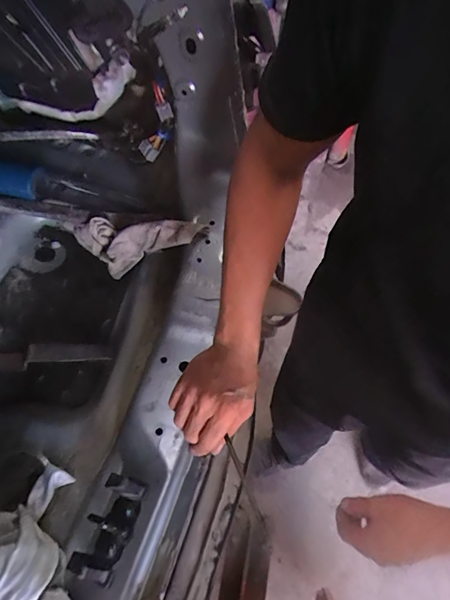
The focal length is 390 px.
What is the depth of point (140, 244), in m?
0.615
